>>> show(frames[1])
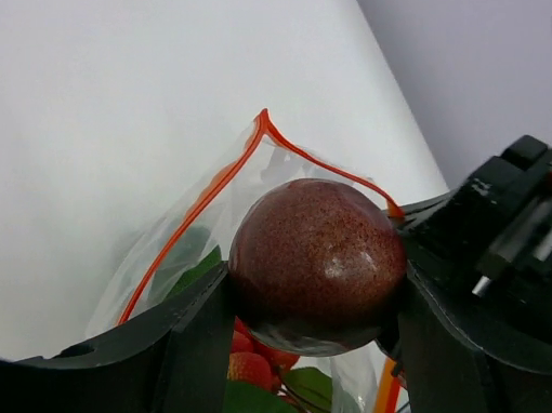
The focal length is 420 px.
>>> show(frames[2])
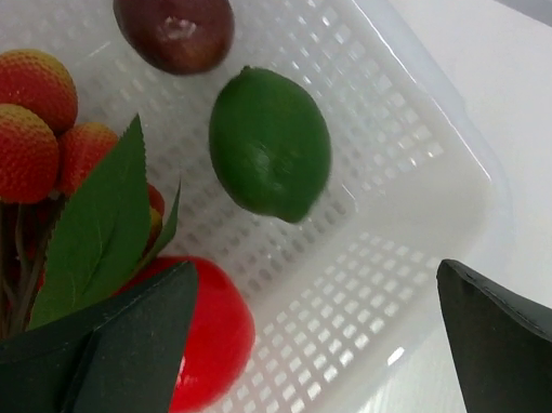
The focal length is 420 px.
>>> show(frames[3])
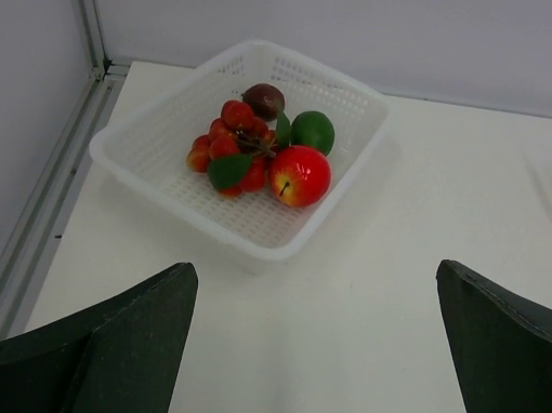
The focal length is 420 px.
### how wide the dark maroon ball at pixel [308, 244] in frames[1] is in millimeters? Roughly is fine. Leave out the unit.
52

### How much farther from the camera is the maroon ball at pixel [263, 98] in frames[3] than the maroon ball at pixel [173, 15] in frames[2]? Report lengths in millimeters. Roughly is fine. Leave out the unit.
430

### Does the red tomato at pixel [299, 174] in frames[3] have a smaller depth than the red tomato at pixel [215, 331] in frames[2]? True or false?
False.

